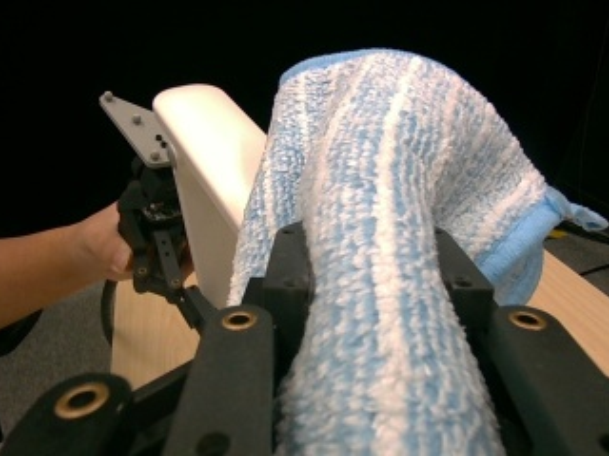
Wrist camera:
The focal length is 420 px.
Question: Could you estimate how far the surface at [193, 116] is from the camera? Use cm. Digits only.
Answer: 19.8

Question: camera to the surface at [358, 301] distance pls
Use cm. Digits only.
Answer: 6.9

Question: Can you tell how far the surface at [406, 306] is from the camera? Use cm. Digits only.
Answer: 6.7

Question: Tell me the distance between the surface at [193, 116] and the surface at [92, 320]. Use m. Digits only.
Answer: 1.405

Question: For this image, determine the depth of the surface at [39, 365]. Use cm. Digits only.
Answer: 125.1

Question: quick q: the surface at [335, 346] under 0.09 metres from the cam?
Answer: yes

